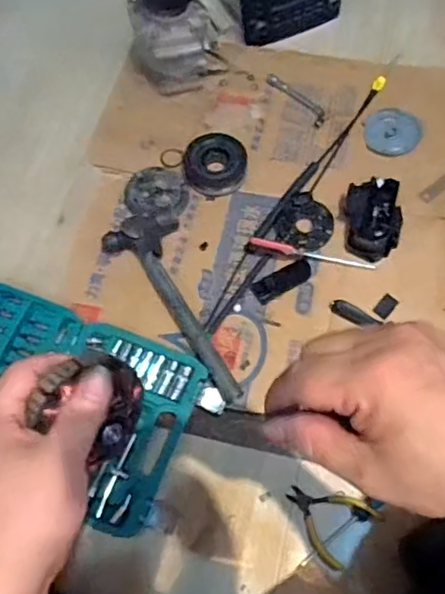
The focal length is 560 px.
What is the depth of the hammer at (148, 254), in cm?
82.7
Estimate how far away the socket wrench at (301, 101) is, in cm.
101.9
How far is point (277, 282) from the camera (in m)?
0.87
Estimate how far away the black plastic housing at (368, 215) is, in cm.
87.5
